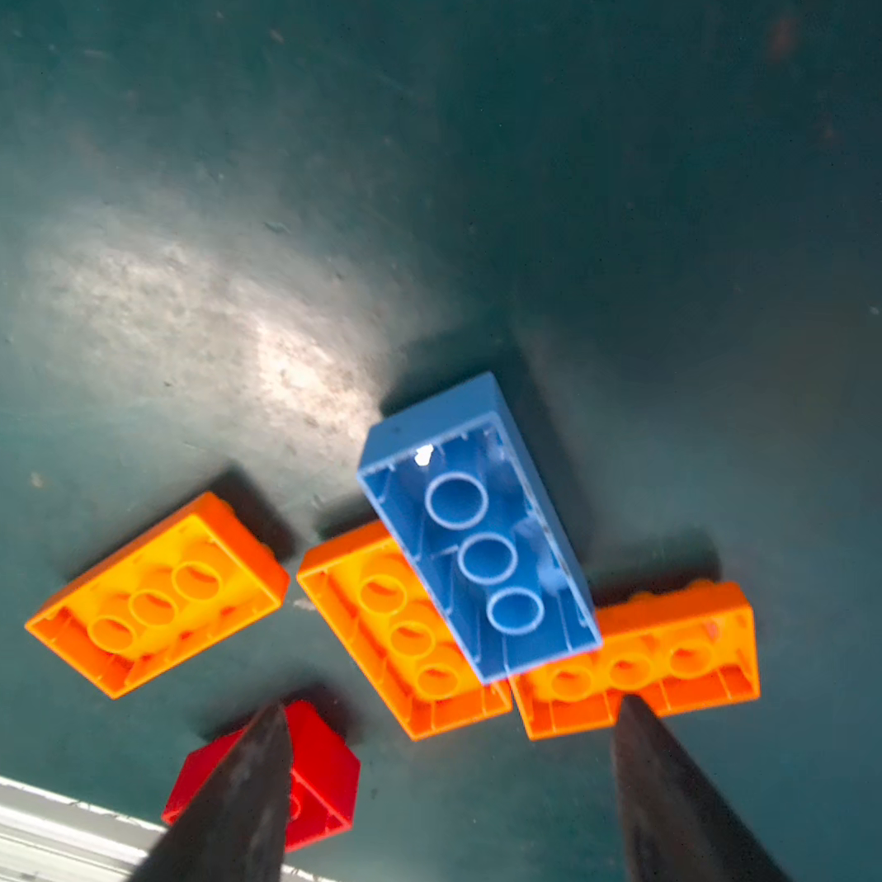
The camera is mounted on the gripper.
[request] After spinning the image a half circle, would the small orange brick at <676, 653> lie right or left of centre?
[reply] left
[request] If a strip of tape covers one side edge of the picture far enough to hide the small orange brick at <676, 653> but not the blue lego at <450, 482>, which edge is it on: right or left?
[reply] right
